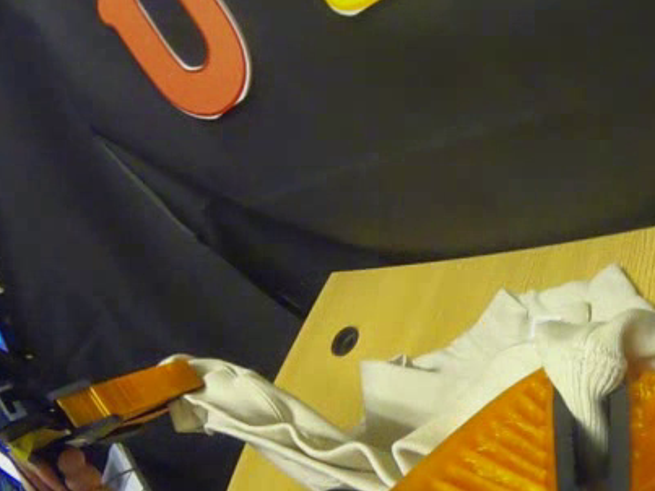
checking depth order, pixel x=197, y=343 or pixel x=381, y=174 nearer the camera?
Answer: Pixel x=381, y=174.
checking depth order, pixel x=483, y=308 or pixel x=429, y=483 nearer the camera?
Answer: Pixel x=429, y=483.
checking depth order, pixel x=548, y=241 or pixel x=468, y=114 nearer the camera?
Answer: Pixel x=468, y=114.
Guess how far pixel x=507, y=238 is from the lens.
Answer: 60.1 cm.
Could you work out the distance between pixel x=197, y=343 and pixel x=429, y=483?
Answer: 106.3 cm.
